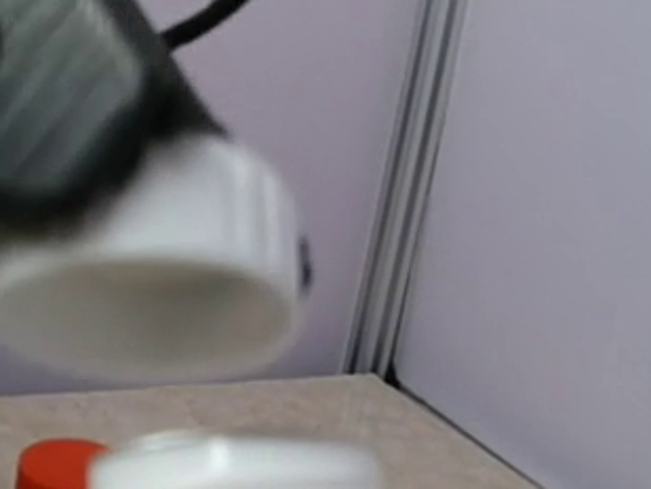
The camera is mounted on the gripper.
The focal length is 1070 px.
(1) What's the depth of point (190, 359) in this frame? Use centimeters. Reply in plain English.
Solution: 10.8 cm, roughly.
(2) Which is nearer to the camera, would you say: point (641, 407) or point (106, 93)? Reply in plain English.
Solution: point (106, 93)
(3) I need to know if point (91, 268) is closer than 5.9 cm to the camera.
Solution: no
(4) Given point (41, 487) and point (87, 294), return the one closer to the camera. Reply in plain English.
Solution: That would be point (87, 294).
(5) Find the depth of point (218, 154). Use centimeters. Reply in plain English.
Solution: I'd say 9.1 cm.
